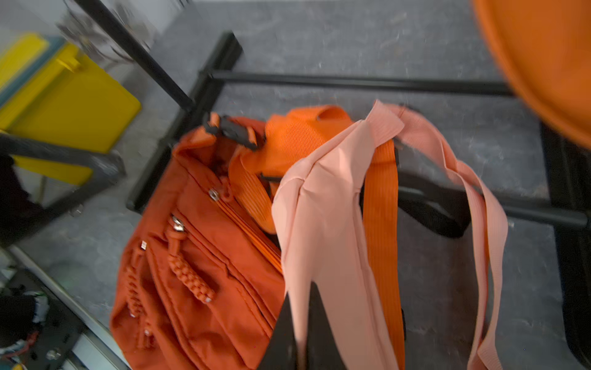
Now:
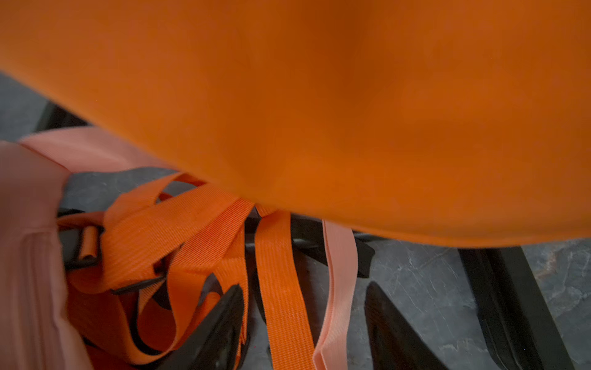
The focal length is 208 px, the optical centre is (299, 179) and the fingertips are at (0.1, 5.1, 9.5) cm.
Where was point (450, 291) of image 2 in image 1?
[537, 279]
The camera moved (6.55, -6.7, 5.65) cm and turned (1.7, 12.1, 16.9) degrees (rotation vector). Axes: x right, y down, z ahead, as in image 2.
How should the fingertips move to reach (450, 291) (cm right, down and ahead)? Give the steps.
Same point in image 1: (537, 279)
Lens distortion: small
Without the rotation = (537, 279) rotated by (-1.7, -12.1, -16.9) degrees = (471, 212)
Disparity in y = 212 − 291 = -79 px
Pixels from centre = 212 − 179 = 33 px
Depth = (focal length × move down − pixels from centre × move ahead) / disparity = (208 × (-6.7) − 33 × 5.65) / (-79) = (-1393.6 − 186.45) / (-79) = -1580.05 / (-79) = 20.0 cm
Right of the camera ≈ 14.5 cm
Down from the camera ≈ 10.0 cm
Offset = (right, down, depth) − fingertips = (14.5, 10.0, 20.0) − (0.1, 5.1, 9.5) = (14.4, 4.9, 10.5) cm
Between the fingers? no
